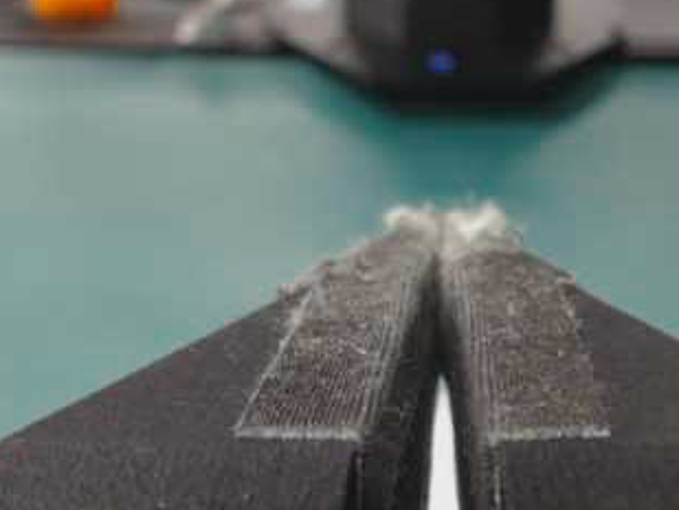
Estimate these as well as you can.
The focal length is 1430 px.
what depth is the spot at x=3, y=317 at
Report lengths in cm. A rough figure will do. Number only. 64
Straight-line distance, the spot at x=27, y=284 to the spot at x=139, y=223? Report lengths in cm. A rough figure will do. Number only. 7
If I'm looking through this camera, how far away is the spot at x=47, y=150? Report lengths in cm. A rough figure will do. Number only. 76
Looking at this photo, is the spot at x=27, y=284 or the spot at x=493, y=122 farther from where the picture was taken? spot at x=493, y=122
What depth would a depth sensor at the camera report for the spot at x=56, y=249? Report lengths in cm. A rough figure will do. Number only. 69
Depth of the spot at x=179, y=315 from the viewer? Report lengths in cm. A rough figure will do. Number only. 64
